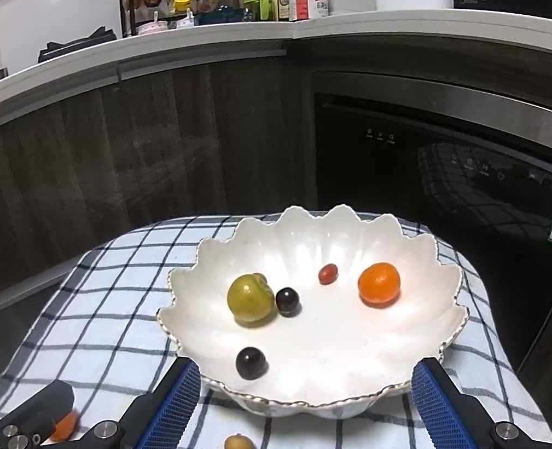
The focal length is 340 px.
Between the green-yellow round fruit at <250, 299> and the built-in black appliance at <454, 153>, the more distant from the lens is the built-in black appliance.
Of the two, the white scalloped bowl at <410, 328> and the point at <114, 224>, the farther is the point at <114, 224>.
From the lens, the small yellowish fruit at <240, 448> is about twenty-one centimetres away.
Going straight from the small yellowish fruit at <240, 448> to the small red tomato at <327, 274> covers twenty-three centimetres.
In the comparison between the point at <535, 372> and the point at <77, 394>, the closer to the camera is the point at <77, 394>.
Of the point at <83, 384> and the point at <349, 268>, the lower depth value goes to the point at <83, 384>.
